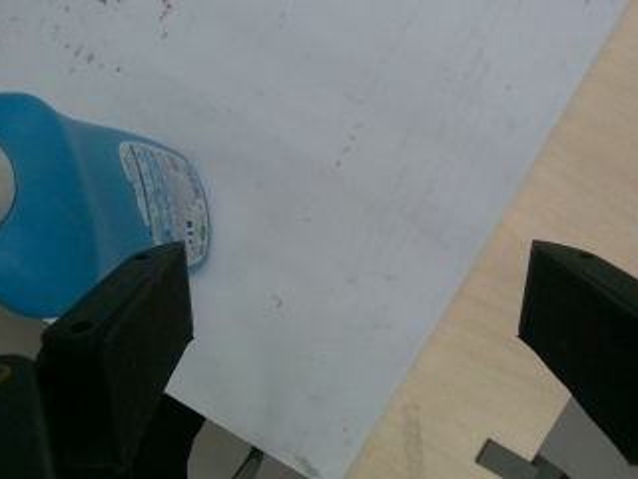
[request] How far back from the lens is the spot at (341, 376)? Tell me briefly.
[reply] The depth of the spot at (341, 376) is 31.0 cm.
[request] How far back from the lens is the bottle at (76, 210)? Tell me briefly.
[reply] The depth of the bottle at (76, 210) is 15.2 cm.
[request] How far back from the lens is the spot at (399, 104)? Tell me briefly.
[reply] The depth of the spot at (399, 104) is 30.2 cm.
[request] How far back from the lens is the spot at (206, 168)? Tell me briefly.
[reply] The depth of the spot at (206, 168) is 31.0 cm.
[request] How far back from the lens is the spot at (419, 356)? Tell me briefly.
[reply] The depth of the spot at (419, 356) is 32.4 cm.
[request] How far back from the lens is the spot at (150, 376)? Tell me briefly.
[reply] The depth of the spot at (150, 376) is 7.9 cm.
